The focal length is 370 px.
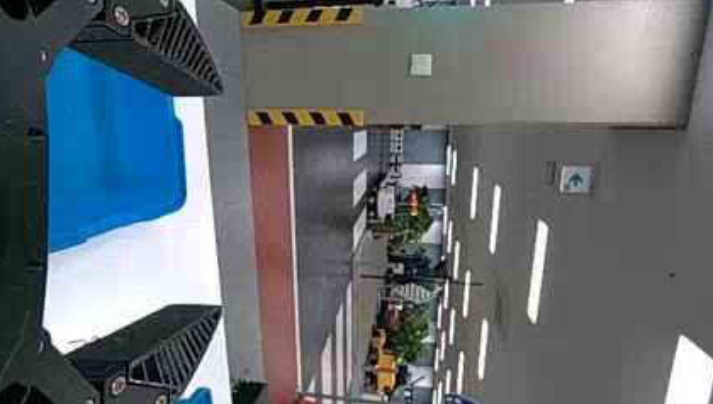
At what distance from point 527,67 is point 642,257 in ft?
5.03

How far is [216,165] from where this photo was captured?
2156mm

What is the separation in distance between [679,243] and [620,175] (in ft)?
2.57

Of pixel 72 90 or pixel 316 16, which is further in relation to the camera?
pixel 316 16

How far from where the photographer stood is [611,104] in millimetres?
2139

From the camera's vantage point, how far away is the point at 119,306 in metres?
0.49

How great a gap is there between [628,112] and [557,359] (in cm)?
279.5

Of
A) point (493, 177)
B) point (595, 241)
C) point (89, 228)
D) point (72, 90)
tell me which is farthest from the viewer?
point (493, 177)

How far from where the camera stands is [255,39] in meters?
2.39

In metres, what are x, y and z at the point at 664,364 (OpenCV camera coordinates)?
(1.890, 0.996, 2.236)

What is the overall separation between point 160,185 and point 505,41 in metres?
2.24

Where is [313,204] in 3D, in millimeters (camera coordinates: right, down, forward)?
(-516, 30, 4405)

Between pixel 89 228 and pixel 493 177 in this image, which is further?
pixel 493 177

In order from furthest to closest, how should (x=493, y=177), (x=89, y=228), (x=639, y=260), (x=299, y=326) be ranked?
1. (x=493, y=177)
2. (x=299, y=326)
3. (x=639, y=260)
4. (x=89, y=228)

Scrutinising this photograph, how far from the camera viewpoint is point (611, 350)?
279.9 centimetres

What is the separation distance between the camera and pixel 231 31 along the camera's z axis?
7.427 ft

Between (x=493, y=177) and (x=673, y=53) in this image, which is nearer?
(x=673, y=53)

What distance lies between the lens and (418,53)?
2255 mm

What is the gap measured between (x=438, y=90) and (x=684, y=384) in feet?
7.08

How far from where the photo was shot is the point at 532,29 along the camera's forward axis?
213.3 cm

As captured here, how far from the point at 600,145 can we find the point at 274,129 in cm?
278.3

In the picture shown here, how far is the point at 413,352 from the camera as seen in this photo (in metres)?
11.35

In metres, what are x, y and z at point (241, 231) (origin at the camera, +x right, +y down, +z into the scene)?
(-0.781, 0.203, 2.507)
